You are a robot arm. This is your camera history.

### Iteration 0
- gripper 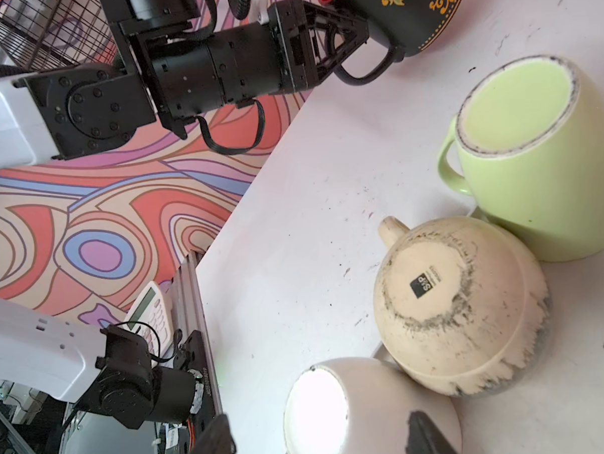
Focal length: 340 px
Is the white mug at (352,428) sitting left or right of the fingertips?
Right.

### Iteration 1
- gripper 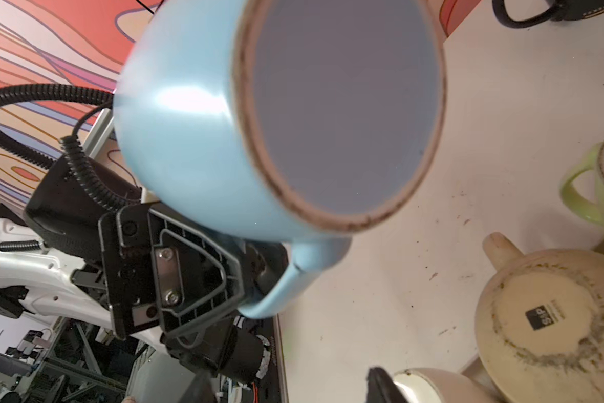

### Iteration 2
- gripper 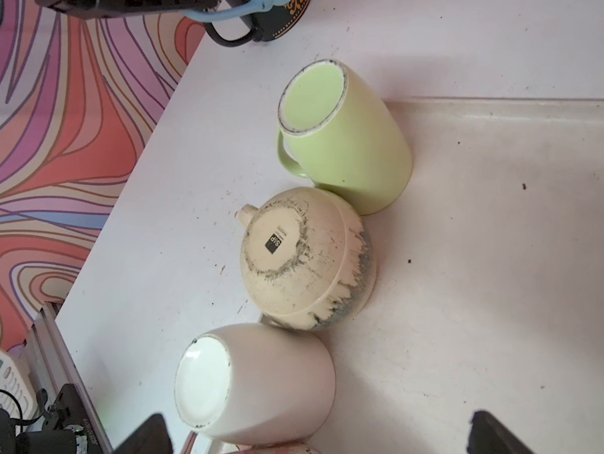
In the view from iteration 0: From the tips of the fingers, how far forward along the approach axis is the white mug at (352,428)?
About 5.1 cm.
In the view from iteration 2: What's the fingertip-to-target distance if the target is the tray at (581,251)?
About 21.0 cm.
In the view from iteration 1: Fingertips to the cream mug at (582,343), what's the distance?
About 16.5 cm.
